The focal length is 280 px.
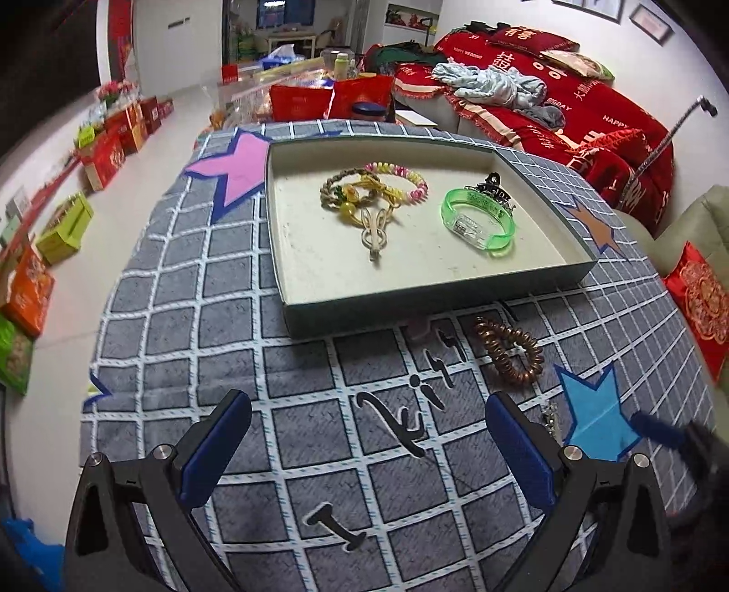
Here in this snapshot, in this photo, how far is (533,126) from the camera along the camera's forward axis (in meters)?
0.958

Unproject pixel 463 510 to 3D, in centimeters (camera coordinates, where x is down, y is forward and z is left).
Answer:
(10.9, 11.9, -5.2)

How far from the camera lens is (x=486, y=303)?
20.0cm

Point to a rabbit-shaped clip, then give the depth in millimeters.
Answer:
(376,232), 213 millimeters

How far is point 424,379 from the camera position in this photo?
0.160m

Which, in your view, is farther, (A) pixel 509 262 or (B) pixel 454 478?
(A) pixel 509 262

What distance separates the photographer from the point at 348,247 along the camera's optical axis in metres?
0.210

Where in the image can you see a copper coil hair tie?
(508, 351)

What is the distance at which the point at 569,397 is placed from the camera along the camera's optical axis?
0.164m

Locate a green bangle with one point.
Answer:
(479, 223)

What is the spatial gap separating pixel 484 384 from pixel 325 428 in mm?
101

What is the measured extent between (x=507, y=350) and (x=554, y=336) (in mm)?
56

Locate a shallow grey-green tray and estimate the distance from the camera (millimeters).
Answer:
(292, 255), 199 millimeters

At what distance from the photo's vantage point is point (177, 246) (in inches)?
7.63

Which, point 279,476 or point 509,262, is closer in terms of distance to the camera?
point 279,476

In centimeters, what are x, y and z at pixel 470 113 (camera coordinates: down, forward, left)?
(-105.3, 115.0, -54.7)

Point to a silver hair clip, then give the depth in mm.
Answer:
(551, 417), 151 mm

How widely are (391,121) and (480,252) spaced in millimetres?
867

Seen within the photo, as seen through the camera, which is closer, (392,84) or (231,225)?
(231,225)

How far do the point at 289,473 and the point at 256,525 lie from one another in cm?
3.6

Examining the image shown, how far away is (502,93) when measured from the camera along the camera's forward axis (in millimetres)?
1013

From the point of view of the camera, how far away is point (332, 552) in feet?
0.333

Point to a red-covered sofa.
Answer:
(570,114)
